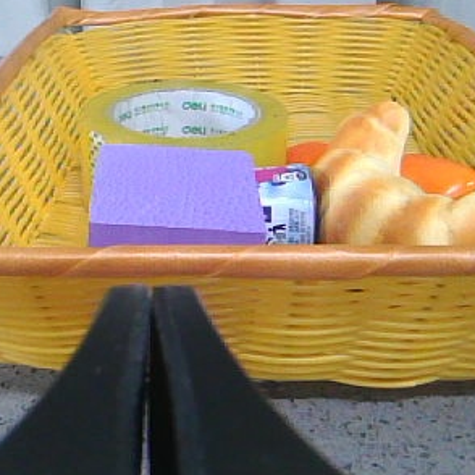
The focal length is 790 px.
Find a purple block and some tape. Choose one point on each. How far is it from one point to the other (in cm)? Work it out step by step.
Purple block: at (157, 194), depth ≈ 27.9 cm
Tape: at (196, 113), depth ≈ 45.5 cm
Gap in the image plane ≈ 4.3 cm
Depth gap = 45.5 - 27.9 = 17.6 cm
Straight-line distance = √(gap in the image plane² + depth gap²) = √(4.3² + 17.6²) = 18.1 cm
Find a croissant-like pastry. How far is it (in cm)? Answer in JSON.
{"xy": [372, 205], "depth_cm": 30.5}
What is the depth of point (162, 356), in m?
0.092
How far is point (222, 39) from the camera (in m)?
0.561
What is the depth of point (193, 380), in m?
0.086
